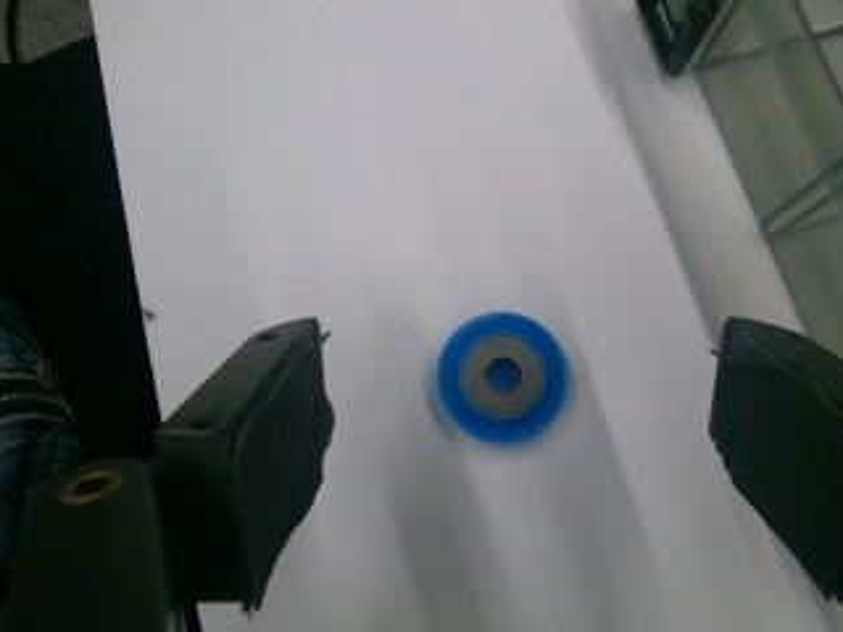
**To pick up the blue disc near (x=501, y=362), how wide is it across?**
approx. 28 mm

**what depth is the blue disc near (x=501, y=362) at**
approx. 127 mm

